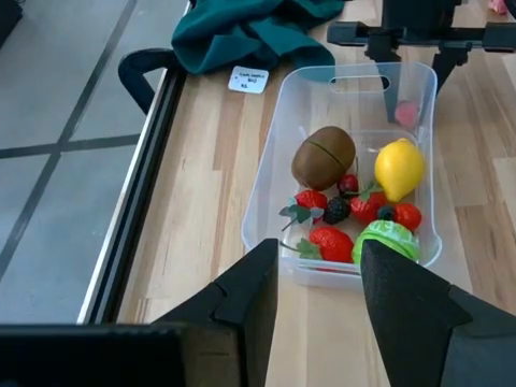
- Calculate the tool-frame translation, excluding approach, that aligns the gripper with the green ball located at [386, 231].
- Right: 2.2 inches, down: 2.2 inches
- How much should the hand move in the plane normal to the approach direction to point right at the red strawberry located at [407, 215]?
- Right: 3.3 inches, down: 2.3 inches
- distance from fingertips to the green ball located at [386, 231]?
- 6.2 inches
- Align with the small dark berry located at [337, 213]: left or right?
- Right
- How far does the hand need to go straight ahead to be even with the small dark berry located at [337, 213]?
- 7.6 inches
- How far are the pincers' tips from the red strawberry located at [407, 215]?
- 7.9 inches
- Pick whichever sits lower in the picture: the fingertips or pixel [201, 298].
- Pixel [201, 298]
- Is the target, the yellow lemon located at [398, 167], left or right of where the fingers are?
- Right
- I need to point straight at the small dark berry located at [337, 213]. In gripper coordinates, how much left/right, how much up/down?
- Right: 1.1 inches, down: 2.6 inches
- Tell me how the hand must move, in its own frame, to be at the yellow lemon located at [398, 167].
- Right: 3.0 inches, down: 0.8 inches, forward: 7.5 inches
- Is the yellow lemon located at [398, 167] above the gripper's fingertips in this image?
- Yes
